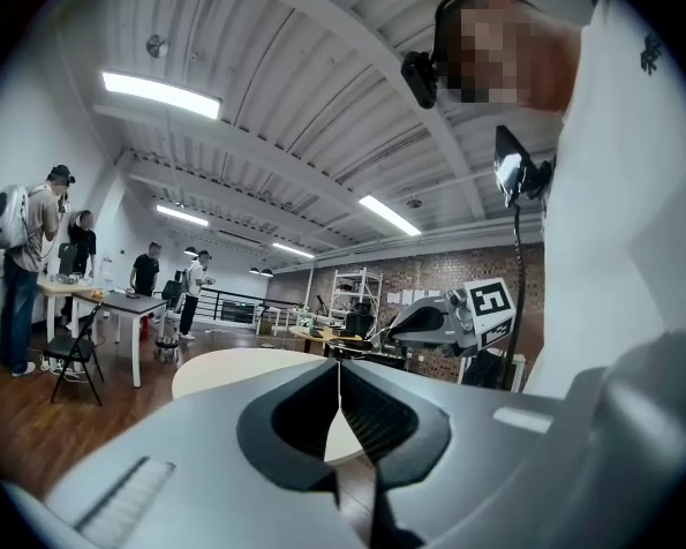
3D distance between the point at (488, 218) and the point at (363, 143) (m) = 2.05
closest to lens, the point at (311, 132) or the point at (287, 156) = point at (311, 132)
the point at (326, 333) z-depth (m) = 1.73
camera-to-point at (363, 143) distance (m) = 1.40
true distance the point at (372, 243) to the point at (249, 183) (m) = 2.08
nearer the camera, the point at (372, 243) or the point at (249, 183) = point at (249, 183)
